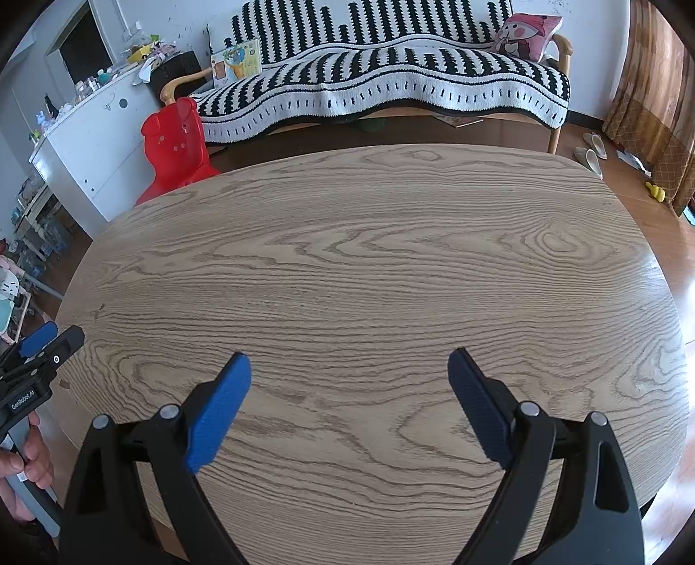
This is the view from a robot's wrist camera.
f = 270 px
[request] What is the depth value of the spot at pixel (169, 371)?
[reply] 9.4 inches
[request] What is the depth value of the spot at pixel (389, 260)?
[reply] 10.3 inches
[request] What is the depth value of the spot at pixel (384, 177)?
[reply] 13.2 inches
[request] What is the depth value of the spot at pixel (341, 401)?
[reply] 7.8 inches
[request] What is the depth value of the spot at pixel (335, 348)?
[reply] 8.8 inches
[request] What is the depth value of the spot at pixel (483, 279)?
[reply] 9.1 inches
